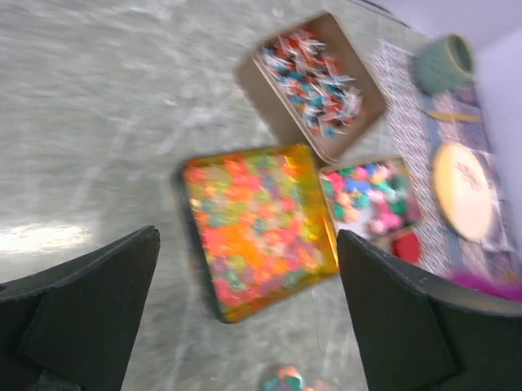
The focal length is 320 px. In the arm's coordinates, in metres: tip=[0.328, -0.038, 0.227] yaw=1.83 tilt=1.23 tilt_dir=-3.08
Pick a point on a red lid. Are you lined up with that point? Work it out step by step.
Red lid: at (404, 246)
Where the gripper would land if lowered straight down: (151, 266)
Offset right in the picture ≈ 0.392 m
Offset up in the picture ≈ 0.052 m
Picture right, in the arm's axes = (cos(yaw), sin(yaw)) = (cos(1.83), sin(1.83)) = (-0.256, 0.967)
Picture up, in the arm's axes = (-sin(yaw), cos(yaw)) = (-0.967, -0.256)
Move = offset right × picture right + offset up × picture up = 0.392 × (-0.256, 0.967) + 0.052 × (-0.967, -0.256) = (-0.151, 0.366) m
New position = tip + move = (0.328, -0.038) + (-0.151, 0.366) = (0.177, 0.328) m
Length of the move = √((-0.151)² + 0.366²) = 0.396 m
Lined up (within 0.02 m)? 0.396 ≥ 0.02, so no
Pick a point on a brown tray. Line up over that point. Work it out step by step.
Brown tray: at (274, 106)
Where the gripper would land if lowered straight down: (151, 266)
Offset right in the picture ≈ 0.122 m
Offset up in the picture ≈ 0.206 m
Picture right, in the arm's axes = (cos(yaw), sin(yaw)) = (cos(1.83), sin(1.83)) = (-0.256, 0.967)
Picture up, in the arm's axes = (-sin(yaw), cos(yaw)) = (-0.967, -0.256)
Move = offset right × picture right + offset up × picture up = 0.122 × (-0.256, 0.967) + 0.206 × (-0.967, -0.256) = (-0.230, 0.065) m
New position = tip + move = (0.328, -0.038) + (-0.230, 0.065) = (0.098, 0.027) m
Length of the move = √((-0.230)² + 0.065²) = 0.239 m
Lined up before the move (within 0.02 m)? 0.239 ≥ 0.02, so no
